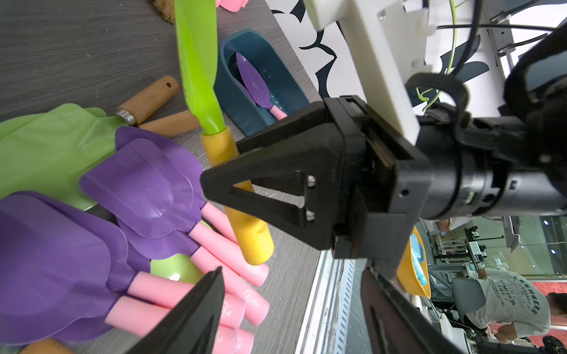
How far in the gripper's pointing direction does the yellow handle at (251, 227) lie beyond the fingertips in metres? -> 0.037 m
Do you need to move left to be aligned with the yellow handle at (251, 227)? -> yes
